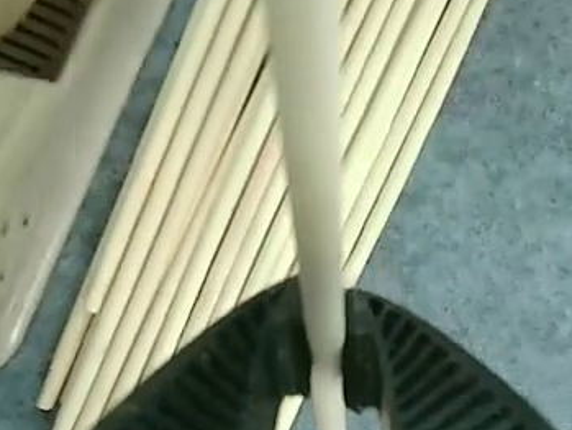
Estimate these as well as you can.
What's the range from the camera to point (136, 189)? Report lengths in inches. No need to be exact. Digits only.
9
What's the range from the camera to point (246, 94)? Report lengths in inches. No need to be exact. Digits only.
9
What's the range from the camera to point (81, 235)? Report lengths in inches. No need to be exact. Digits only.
9
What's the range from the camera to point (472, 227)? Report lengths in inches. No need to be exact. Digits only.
9
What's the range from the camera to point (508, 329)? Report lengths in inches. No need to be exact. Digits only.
9
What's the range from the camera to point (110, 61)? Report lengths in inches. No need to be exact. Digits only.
9
